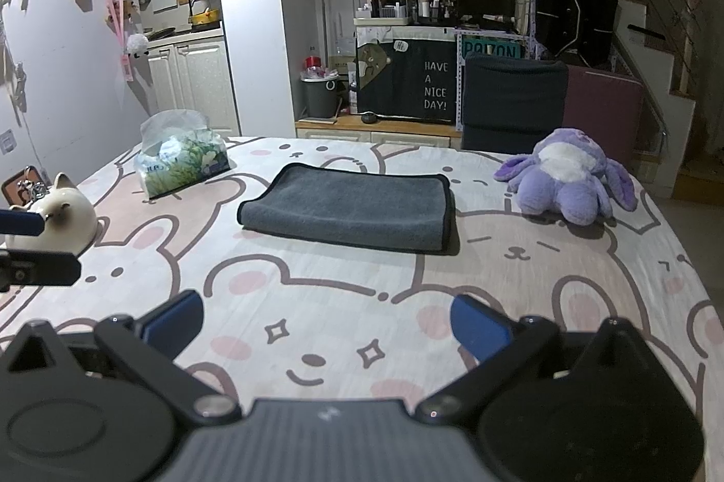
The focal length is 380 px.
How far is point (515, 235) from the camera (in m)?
0.491
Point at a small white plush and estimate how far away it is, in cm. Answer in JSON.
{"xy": [66, 209], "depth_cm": 50.2}
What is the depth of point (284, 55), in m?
2.228
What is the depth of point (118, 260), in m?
0.509
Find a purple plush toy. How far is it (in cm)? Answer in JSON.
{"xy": [564, 170], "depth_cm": 49.8}
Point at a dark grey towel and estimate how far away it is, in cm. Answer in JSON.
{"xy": [309, 203], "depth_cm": 58.2}
